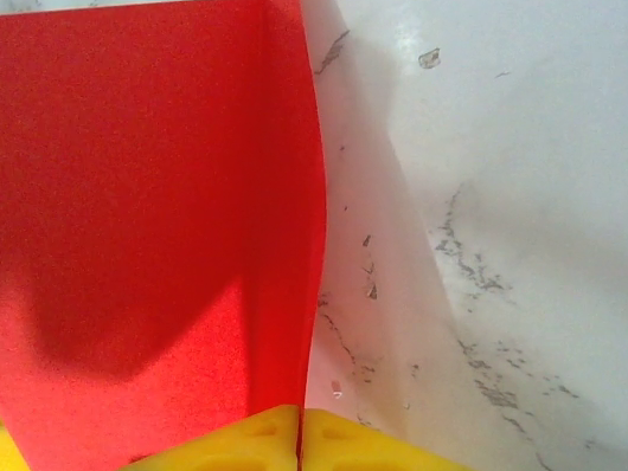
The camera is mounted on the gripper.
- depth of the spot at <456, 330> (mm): 82
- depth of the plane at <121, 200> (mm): 97
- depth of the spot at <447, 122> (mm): 83
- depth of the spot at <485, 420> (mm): 79
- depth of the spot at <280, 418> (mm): 82
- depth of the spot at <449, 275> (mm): 83
